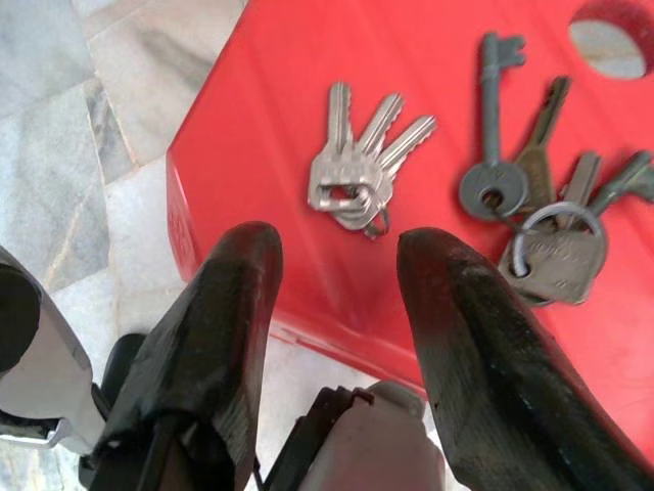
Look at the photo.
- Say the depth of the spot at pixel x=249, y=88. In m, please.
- It's 0.145 m away.
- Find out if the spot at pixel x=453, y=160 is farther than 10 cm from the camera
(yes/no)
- yes
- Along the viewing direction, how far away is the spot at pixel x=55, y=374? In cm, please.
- Approximately 35.8 cm.
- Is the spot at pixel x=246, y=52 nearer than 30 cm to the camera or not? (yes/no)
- yes
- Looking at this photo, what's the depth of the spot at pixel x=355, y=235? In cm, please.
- Roughly 13.2 cm.
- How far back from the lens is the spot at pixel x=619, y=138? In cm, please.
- I'd estimate 13.2 cm.
